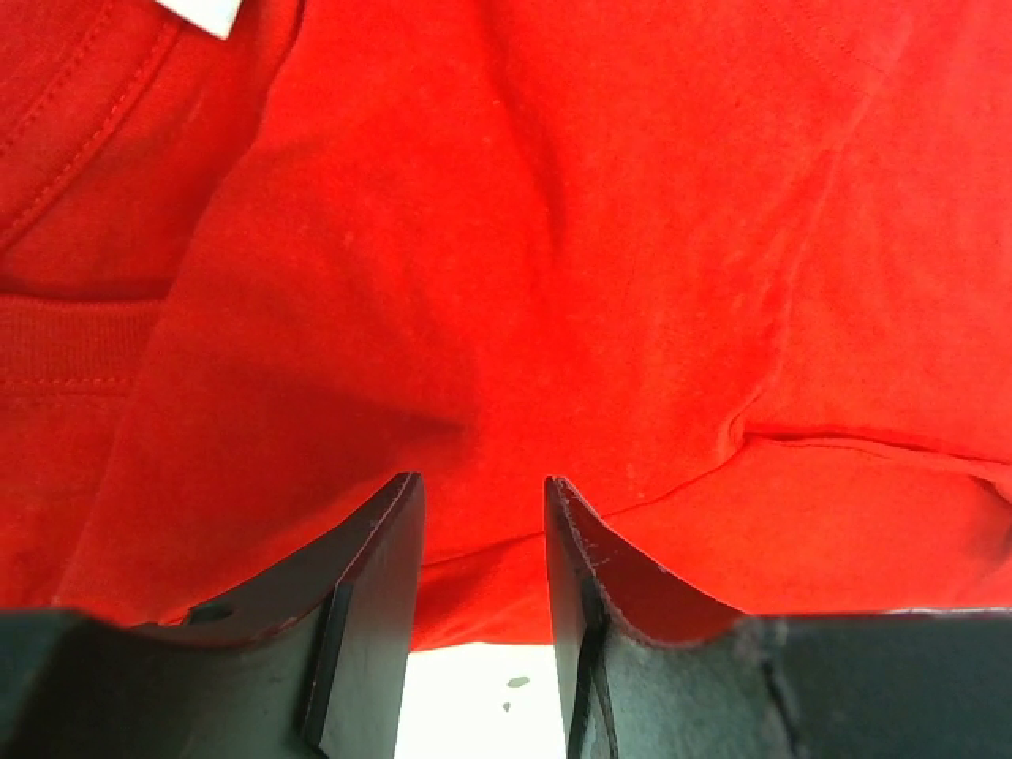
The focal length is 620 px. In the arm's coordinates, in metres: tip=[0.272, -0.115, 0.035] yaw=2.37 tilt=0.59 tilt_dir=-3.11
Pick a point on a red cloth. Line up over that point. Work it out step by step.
Red cloth: pixel (672, 256)
Where the gripper would land: (445, 437)
Offset right in the image ≈ 0.072 m
Offset up in the image ≈ 0.044 m
Image right, in the arm's axes = (cos(yaw), sin(yaw)) = (cos(2.37), sin(2.37)) = (-0.717, 0.697)
Image up, in the arm's axes = (-sin(yaw), cos(yaw)) = (-0.697, -0.717)
Move = offset right × image right + offset up × image up = 0.072 × (-0.717, 0.697) + 0.044 × (-0.697, -0.717) = (-0.082, 0.019) m
Target = tip + move = (0.272, -0.115) + (-0.082, 0.019) = (0.190, -0.096) m
Length of the move = √((-0.082)² + 0.019²) = 0.084 m
Lined up before the move (within 0.02 m)? 0.084 ≥ 0.02, so no
